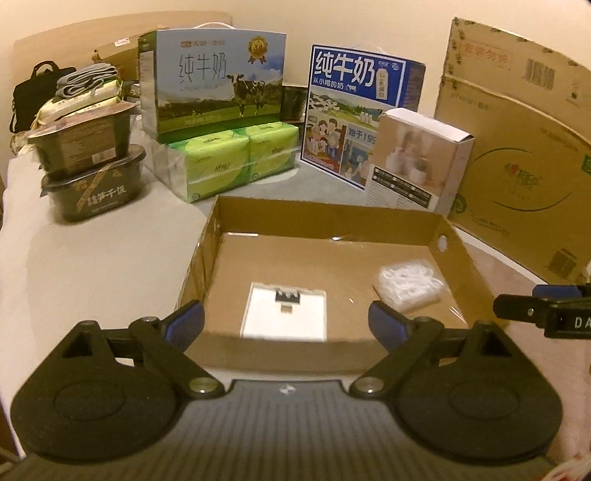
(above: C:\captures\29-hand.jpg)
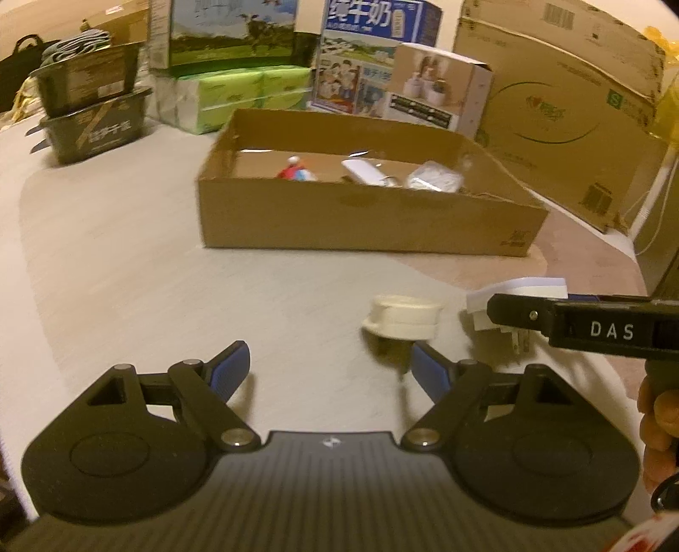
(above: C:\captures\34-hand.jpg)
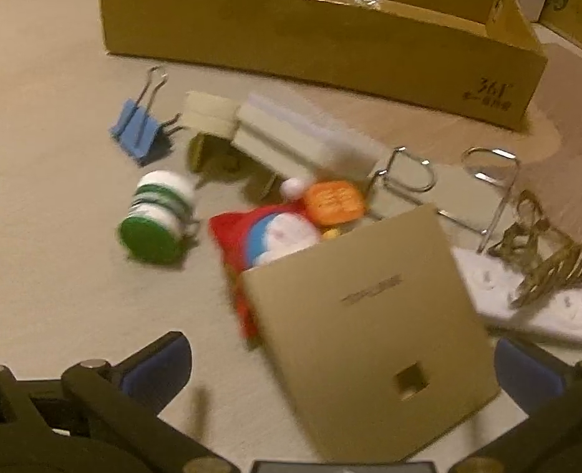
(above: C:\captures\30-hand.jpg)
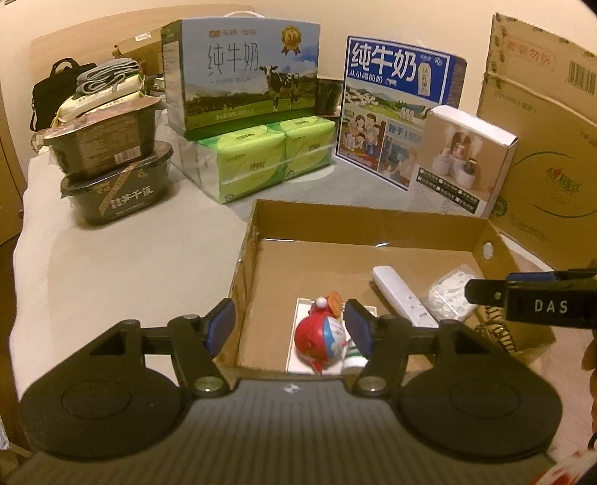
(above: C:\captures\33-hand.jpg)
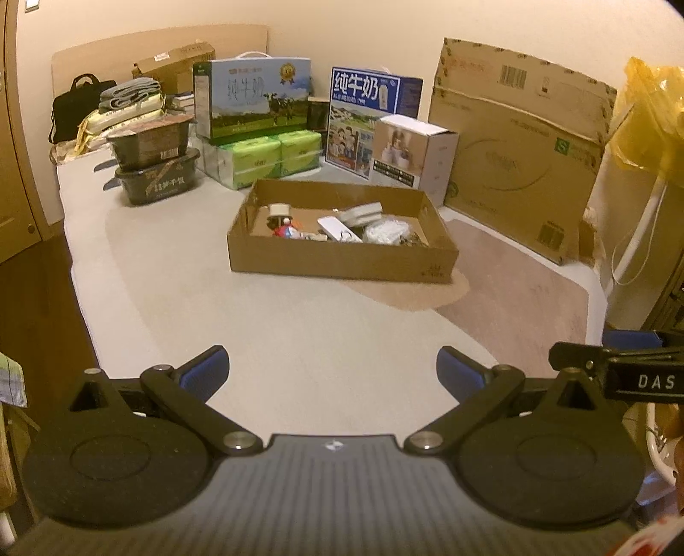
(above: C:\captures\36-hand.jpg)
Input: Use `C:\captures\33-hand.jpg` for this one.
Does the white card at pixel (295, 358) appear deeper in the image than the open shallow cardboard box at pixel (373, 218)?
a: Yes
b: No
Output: b
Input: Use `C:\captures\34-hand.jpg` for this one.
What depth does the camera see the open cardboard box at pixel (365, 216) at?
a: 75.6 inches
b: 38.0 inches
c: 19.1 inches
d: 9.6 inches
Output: d
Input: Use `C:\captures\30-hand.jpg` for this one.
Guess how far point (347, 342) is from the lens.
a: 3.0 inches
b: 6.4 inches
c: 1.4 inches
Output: b
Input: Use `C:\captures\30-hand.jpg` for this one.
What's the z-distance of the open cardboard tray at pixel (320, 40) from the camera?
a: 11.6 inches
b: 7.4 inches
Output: a
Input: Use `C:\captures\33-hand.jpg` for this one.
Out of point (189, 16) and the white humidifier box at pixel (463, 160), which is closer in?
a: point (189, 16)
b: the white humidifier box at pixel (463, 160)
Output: b
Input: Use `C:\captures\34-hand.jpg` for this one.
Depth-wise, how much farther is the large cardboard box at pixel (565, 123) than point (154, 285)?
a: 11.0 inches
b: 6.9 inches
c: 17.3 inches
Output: b
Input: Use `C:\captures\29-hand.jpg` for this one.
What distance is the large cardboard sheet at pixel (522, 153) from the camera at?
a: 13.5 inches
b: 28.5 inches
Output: a
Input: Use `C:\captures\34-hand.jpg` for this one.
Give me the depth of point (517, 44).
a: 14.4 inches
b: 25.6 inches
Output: a
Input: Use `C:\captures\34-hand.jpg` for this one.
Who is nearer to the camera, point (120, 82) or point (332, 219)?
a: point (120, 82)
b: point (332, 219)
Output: b
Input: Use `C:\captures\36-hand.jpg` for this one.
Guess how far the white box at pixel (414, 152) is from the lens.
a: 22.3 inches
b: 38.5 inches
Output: a
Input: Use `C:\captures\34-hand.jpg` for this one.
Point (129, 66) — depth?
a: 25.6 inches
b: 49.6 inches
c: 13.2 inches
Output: c
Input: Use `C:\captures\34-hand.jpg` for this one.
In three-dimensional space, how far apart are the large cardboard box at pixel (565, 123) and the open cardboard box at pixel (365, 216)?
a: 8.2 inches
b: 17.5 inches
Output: b
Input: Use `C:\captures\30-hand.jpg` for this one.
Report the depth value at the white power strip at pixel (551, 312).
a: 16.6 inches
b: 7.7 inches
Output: b
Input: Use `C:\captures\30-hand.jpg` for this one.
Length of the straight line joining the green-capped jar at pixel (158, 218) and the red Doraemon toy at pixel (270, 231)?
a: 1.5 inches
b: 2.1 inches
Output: b
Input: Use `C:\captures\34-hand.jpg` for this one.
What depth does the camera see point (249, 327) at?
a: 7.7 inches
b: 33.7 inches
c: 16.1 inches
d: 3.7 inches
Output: a
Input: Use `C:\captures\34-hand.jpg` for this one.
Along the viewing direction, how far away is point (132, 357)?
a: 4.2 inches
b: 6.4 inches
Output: b
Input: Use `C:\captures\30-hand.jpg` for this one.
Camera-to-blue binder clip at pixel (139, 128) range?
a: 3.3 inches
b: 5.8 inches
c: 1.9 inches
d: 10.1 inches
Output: d
